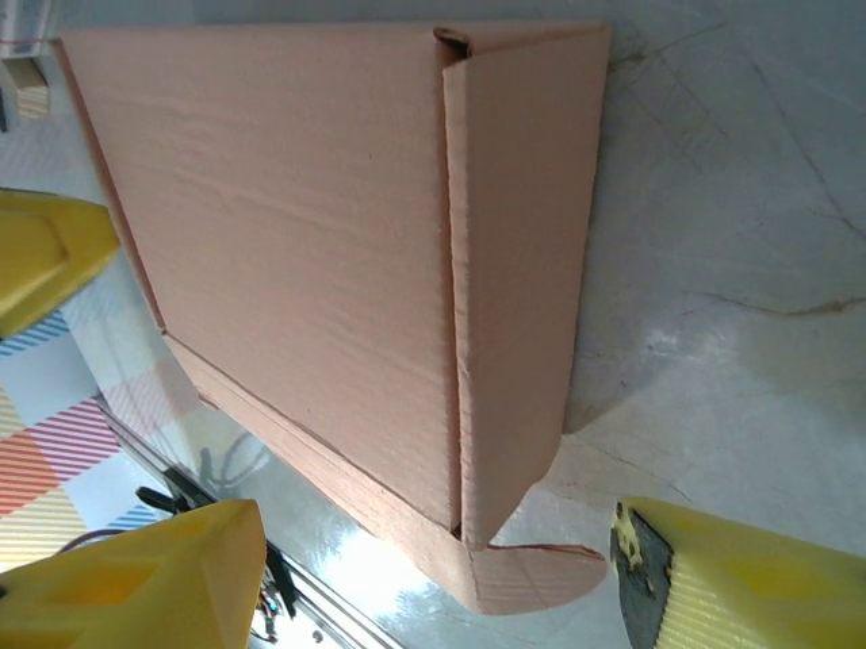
Input: The box at pixel (349, 208) within 3 centimeters of the fingers' ends? Reply YES or NO.
Output: NO
